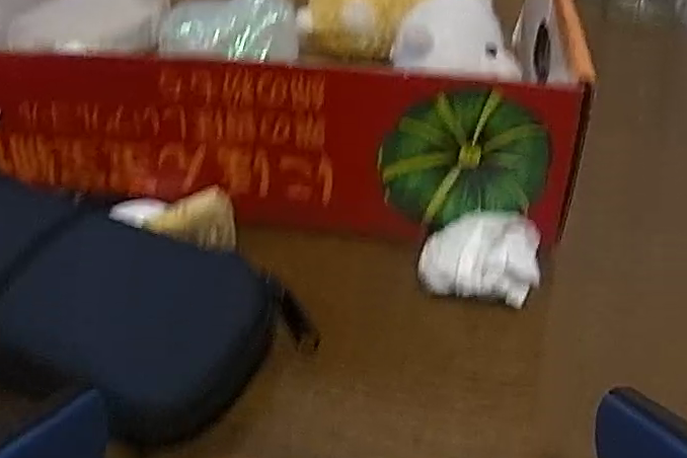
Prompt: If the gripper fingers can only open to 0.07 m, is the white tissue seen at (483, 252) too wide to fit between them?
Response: No

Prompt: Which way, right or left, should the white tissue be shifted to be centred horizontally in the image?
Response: left

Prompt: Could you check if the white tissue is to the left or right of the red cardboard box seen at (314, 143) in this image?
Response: right

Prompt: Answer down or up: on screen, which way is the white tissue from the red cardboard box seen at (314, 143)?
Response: down

